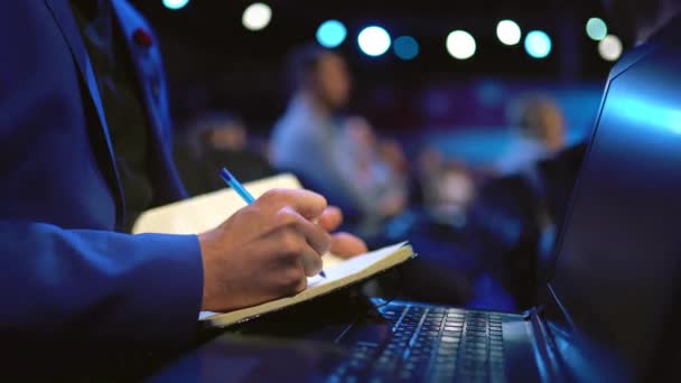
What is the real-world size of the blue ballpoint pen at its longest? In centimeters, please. It's 14 centimeters long.
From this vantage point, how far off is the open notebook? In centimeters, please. It's roughly 81 centimeters from the lens.
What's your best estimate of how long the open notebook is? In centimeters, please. Around 26 centimeters long.
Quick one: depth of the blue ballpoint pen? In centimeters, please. Depth: 74 centimeters.
